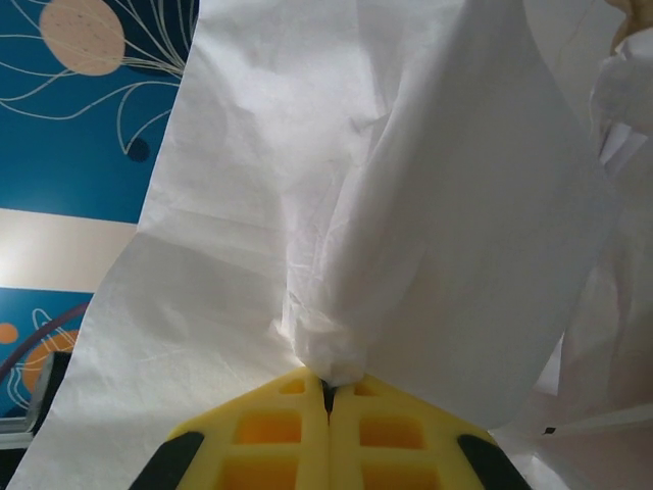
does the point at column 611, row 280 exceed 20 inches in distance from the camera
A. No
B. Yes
A
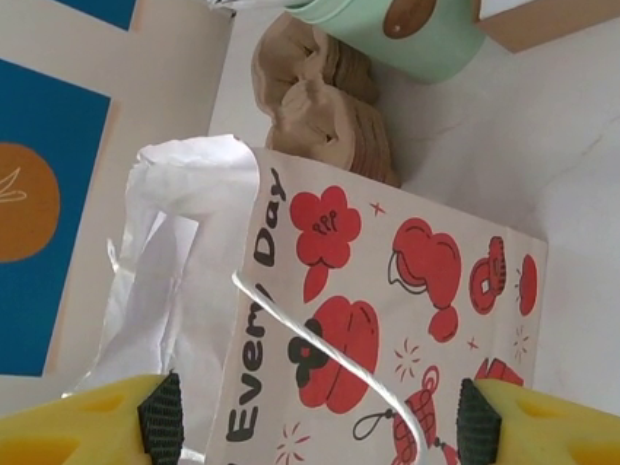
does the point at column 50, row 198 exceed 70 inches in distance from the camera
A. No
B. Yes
A
